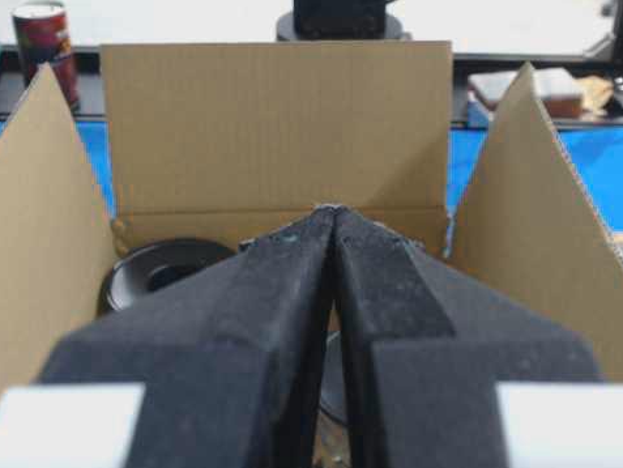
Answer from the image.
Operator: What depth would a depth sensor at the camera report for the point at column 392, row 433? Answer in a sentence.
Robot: The depth of the point at column 392, row 433 is 2.7 in.
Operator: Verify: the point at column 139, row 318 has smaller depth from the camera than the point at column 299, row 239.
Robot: Yep.
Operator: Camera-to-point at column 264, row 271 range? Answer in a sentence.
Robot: Measured from the camera, the point at column 264, row 271 is 4.2 in away.
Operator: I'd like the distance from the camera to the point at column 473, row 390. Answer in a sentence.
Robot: Looking through the camera, the point at column 473, row 390 is about 2.8 in away.
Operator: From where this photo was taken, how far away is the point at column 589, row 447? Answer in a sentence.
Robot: From the lens, the point at column 589, row 447 is about 2.6 in away.
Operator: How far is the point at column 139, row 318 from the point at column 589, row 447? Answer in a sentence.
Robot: The point at column 589, row 447 lies at a distance from the point at column 139, row 318 of about 1.8 in.
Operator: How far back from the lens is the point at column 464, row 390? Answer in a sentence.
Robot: The camera depth at the point at column 464, row 390 is 2.8 in.
